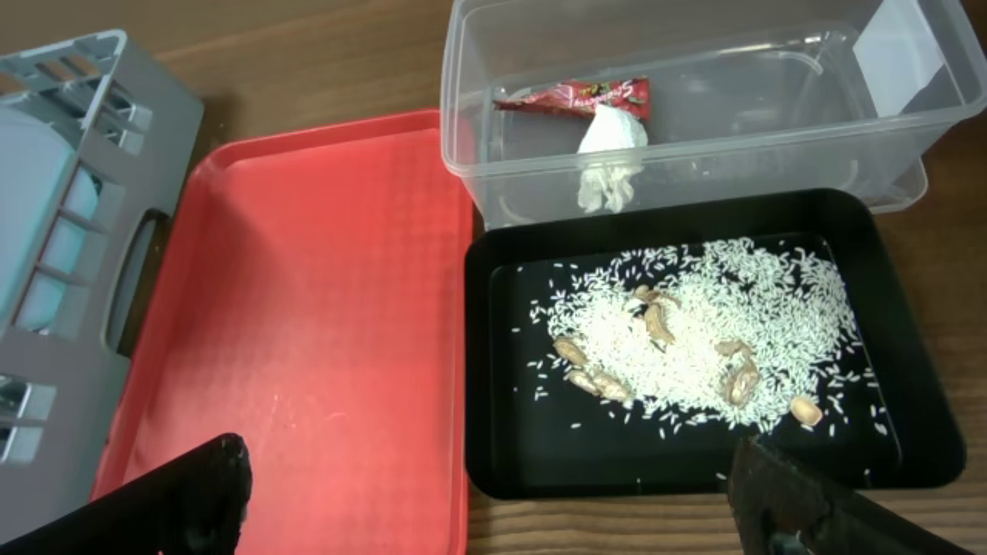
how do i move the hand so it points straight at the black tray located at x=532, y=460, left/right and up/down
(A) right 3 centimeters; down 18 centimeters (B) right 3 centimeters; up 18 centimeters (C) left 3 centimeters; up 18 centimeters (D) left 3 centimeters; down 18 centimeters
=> (A)
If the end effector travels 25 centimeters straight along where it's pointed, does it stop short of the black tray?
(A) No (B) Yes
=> (A)
